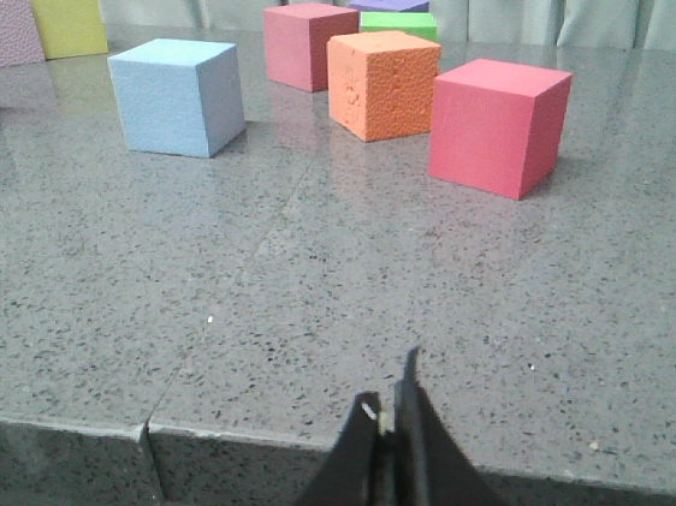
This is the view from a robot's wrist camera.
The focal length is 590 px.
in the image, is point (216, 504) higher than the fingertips no
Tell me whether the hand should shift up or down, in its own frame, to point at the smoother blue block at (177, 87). up
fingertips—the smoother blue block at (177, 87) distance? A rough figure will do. 0.32 metres
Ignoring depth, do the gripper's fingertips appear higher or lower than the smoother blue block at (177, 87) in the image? lower
